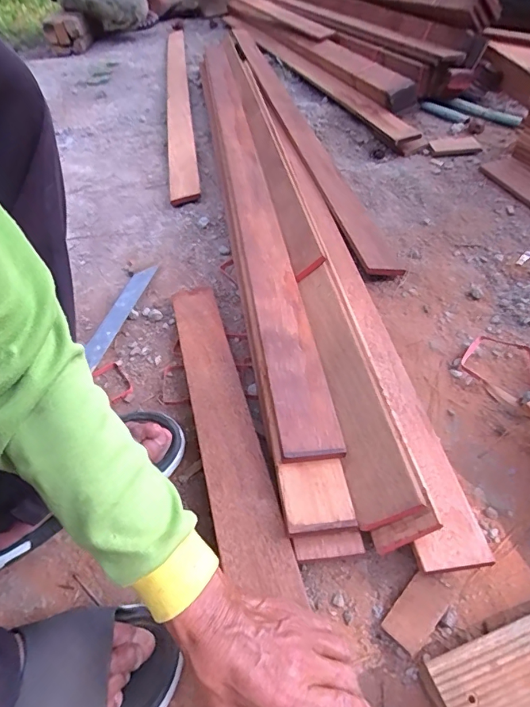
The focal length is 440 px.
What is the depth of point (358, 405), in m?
0.481
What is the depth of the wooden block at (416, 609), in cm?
38.4
